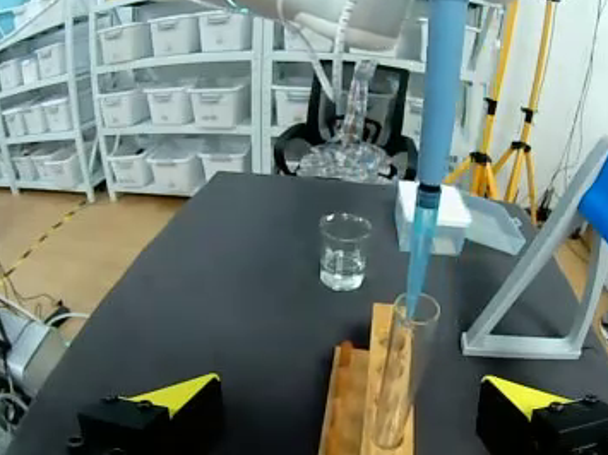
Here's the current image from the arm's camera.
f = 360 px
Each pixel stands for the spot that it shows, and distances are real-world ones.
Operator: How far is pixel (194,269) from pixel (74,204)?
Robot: 8.0 feet
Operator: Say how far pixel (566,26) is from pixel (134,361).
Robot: 8.8 feet
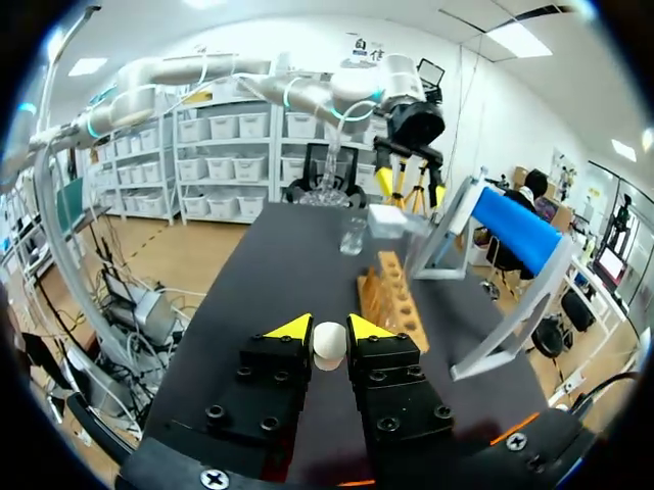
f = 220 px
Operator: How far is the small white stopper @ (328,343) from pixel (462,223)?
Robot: 1.3 feet
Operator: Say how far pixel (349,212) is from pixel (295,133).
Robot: 4.2 feet
